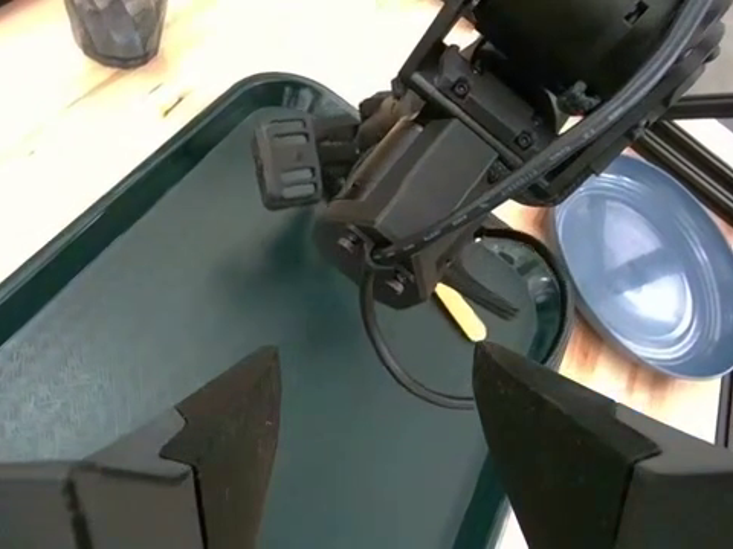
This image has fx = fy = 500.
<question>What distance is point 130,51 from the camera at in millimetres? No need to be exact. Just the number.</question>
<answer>378</answer>
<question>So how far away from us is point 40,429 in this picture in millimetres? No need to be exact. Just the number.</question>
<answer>273</answer>
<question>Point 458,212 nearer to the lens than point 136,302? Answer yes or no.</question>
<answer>yes</answer>
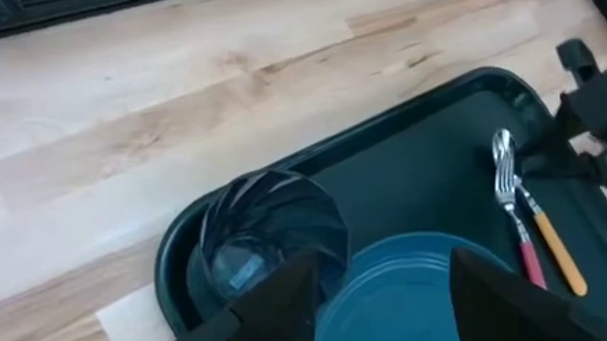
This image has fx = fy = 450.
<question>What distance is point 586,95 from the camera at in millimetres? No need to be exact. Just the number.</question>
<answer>351</answer>
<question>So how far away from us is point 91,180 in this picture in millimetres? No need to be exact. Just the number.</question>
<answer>359</answer>
